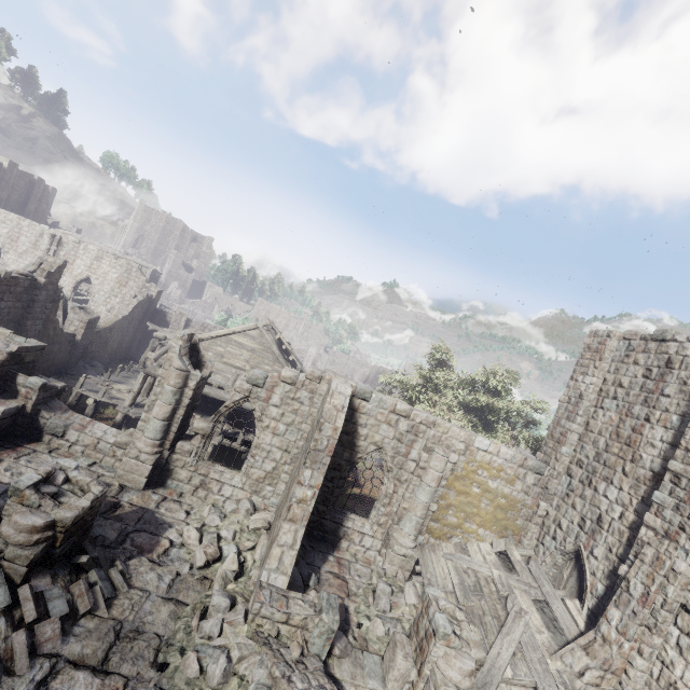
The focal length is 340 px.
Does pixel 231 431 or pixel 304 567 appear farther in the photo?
pixel 231 431

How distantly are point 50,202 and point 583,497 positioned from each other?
68508 millimetres

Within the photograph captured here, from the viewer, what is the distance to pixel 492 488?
13672mm

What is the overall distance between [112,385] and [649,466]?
23966mm

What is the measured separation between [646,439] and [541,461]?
13.6 feet

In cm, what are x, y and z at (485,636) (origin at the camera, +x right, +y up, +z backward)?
(412, -855, -1011)

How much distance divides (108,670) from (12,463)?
293 inches

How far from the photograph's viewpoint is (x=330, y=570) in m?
11.8

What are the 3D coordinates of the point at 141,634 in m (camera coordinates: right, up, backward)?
(-4.35, -6.19, -7.38)

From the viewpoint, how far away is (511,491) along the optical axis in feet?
45.2

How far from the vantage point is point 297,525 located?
964 centimetres

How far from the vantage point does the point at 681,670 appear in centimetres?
824

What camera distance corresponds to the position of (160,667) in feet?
22.5

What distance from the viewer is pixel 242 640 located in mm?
7598

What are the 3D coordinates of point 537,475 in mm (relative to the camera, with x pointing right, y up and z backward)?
(7722, -5256, -13844)

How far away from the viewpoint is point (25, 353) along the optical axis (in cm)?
1198

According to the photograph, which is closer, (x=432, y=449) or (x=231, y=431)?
(x=432, y=449)

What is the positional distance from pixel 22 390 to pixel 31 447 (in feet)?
6.41

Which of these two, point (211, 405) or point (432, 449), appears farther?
point (211, 405)

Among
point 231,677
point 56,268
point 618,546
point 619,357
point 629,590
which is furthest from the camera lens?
point 56,268

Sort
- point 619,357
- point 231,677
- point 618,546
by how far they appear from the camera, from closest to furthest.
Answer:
1. point 231,677
2. point 618,546
3. point 619,357

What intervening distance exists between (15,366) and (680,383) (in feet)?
71.7

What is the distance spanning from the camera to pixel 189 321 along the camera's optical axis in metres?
36.7
